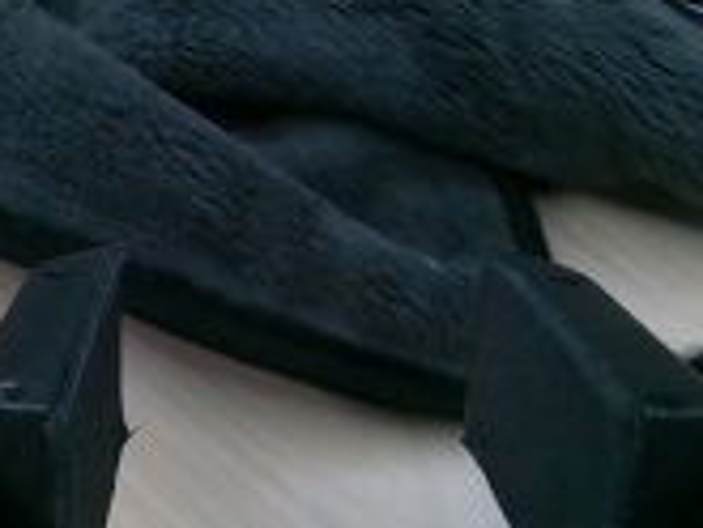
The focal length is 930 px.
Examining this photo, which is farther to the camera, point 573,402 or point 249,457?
point 249,457

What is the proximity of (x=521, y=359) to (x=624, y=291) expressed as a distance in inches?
4.66

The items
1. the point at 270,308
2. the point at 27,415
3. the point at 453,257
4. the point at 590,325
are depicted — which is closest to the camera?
the point at 27,415

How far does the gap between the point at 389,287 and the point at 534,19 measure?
6.0 cm

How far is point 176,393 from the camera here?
0.594ft

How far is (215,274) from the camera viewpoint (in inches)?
6.74

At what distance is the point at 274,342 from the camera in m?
0.174

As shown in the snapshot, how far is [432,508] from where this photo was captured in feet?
0.567

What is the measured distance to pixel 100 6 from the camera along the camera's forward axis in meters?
0.193

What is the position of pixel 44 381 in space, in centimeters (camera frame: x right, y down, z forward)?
(-2.4, 0.9, 7.0)

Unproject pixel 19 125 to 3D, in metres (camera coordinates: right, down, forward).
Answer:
(-0.065, -0.027, 0.174)

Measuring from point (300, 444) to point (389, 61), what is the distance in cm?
7.7

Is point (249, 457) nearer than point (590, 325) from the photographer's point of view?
No

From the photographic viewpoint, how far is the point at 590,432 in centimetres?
8.1

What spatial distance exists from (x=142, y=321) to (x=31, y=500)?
0.110 metres

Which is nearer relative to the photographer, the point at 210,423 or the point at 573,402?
the point at 573,402

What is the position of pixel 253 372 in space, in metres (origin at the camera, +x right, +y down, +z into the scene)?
(-0.020, 0.022, 0.186)

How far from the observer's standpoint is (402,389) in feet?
0.581

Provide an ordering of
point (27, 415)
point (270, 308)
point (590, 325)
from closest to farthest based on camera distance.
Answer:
point (27, 415), point (590, 325), point (270, 308)

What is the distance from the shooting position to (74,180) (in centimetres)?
17.2

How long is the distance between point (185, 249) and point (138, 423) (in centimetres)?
3.6

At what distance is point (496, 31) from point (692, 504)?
0.126m

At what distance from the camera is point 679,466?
0.249 feet
